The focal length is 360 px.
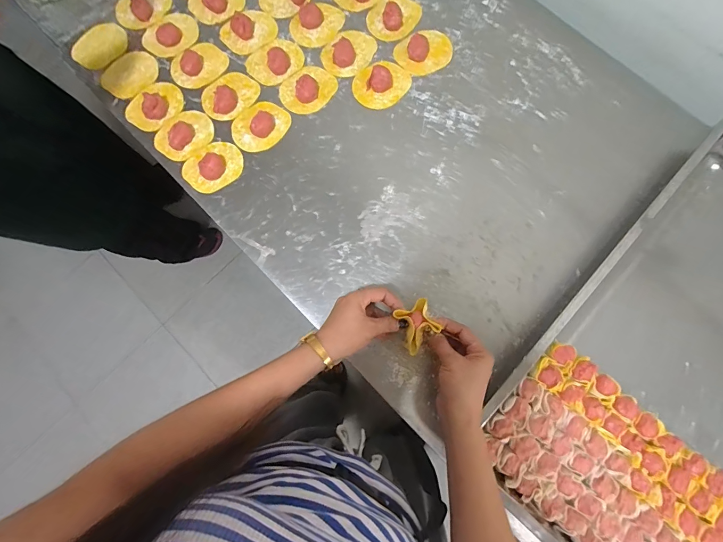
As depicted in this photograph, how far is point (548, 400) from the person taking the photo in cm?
43.8

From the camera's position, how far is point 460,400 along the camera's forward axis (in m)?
0.390

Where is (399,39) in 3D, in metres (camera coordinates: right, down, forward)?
(0.060, -0.365, 0.575)

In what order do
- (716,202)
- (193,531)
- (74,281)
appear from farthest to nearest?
(74,281), (716,202), (193,531)

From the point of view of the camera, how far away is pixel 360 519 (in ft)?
0.940

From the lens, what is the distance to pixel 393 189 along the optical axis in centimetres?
53.1

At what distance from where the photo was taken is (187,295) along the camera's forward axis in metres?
1.298

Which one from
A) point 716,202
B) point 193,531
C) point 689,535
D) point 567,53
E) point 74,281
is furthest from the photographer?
point 74,281

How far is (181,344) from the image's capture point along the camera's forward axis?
1.281 m

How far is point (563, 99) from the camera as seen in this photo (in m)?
0.544

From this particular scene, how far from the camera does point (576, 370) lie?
0.441 metres

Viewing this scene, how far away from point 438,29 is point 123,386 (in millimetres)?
1383

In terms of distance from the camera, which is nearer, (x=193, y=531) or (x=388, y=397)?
(x=193, y=531)

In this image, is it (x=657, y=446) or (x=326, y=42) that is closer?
(x=657, y=446)

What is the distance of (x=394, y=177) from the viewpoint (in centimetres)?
53.5

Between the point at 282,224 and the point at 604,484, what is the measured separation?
0.513 m

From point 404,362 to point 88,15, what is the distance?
746mm

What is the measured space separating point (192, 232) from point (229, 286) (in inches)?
8.98

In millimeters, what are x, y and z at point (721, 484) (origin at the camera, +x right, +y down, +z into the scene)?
(405, 240, 411)

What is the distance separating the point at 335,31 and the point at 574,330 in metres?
0.575

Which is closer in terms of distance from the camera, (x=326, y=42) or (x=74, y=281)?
(x=326, y=42)

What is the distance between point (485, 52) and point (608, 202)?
0.961 ft

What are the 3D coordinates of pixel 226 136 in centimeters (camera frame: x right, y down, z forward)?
(-20.6, -20.6, 55.7)
